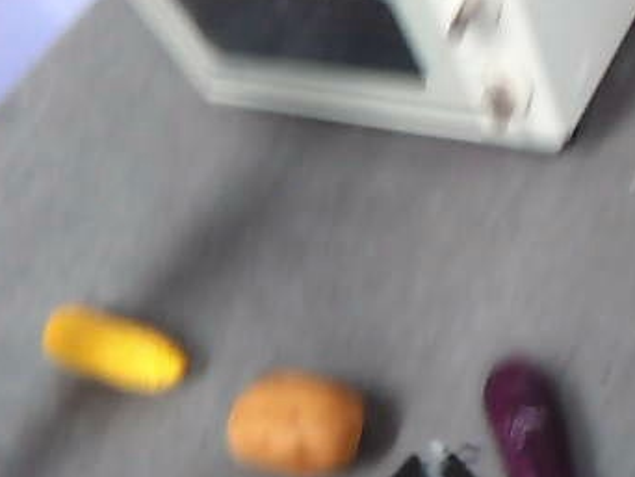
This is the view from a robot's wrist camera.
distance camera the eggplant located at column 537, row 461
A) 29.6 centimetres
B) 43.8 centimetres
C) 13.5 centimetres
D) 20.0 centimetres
B) 43.8 centimetres

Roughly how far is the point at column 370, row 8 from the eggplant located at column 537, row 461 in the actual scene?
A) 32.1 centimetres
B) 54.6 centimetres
A) 32.1 centimetres

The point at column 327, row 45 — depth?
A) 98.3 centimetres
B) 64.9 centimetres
B) 64.9 centimetres

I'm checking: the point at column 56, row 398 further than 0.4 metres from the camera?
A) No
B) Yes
B) Yes

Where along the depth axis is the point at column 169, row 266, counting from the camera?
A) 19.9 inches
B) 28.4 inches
B) 28.4 inches

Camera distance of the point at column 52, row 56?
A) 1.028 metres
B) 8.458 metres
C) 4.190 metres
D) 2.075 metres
A) 1.028 metres

